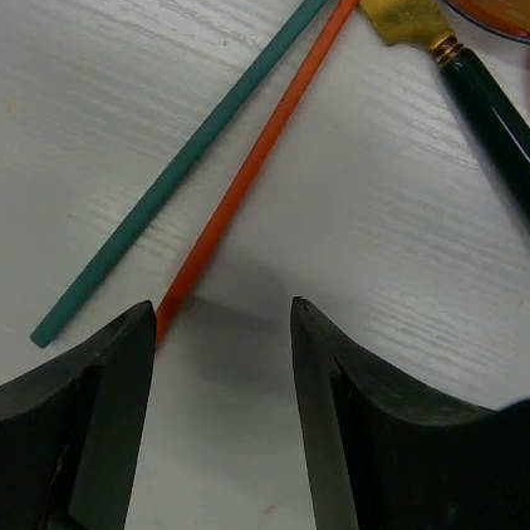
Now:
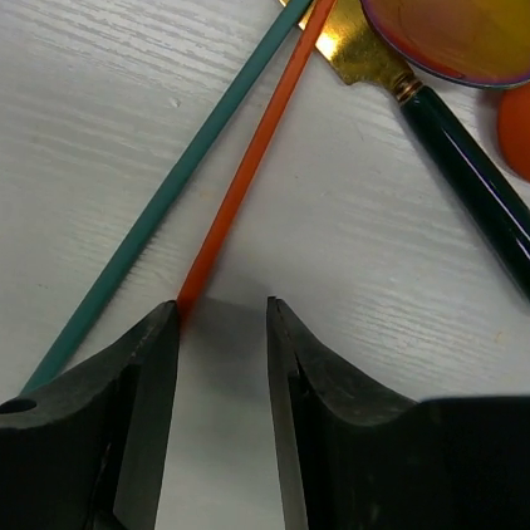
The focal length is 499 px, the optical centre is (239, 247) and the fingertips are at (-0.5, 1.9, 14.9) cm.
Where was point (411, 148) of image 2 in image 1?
[447, 116]
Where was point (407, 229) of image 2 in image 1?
[433, 208]
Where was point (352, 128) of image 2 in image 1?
[385, 95]
